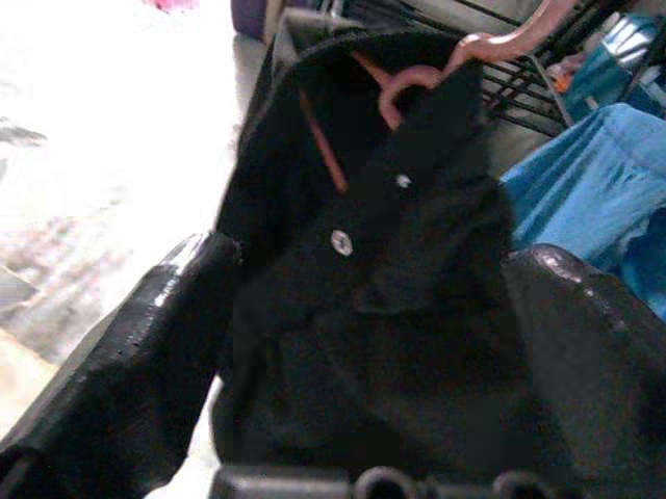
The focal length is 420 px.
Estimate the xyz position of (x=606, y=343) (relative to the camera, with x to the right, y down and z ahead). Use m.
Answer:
(0.047, 0.017, 0.072)

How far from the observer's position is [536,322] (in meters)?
0.090

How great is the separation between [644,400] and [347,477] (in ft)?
0.156

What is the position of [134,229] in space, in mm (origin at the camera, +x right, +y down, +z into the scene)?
(-467, -36, 996)

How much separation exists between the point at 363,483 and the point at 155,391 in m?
0.033

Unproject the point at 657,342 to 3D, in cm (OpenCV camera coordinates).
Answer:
(5.1, 1.5, 6.6)

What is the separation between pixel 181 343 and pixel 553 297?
0.072 metres

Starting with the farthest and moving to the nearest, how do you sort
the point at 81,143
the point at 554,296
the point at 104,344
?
the point at 81,143 > the point at 554,296 > the point at 104,344

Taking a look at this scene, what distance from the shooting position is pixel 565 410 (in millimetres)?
85

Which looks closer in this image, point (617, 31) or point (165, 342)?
point (165, 342)

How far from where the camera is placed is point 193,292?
75mm

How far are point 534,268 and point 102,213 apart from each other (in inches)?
42.77

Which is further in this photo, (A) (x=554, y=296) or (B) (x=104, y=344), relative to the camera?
(A) (x=554, y=296)

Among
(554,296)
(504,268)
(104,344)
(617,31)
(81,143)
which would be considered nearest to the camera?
(104,344)

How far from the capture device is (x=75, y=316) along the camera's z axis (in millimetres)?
831

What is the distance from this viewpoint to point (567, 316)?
0.081 metres

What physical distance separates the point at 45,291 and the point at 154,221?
0.274 metres

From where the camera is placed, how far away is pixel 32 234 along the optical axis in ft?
3.009

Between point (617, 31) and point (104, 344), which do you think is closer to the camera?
point (104, 344)

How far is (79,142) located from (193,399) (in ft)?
4.179

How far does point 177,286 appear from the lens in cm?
7.3

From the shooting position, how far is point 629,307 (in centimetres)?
7.3

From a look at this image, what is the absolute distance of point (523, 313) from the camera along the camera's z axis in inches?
3.77
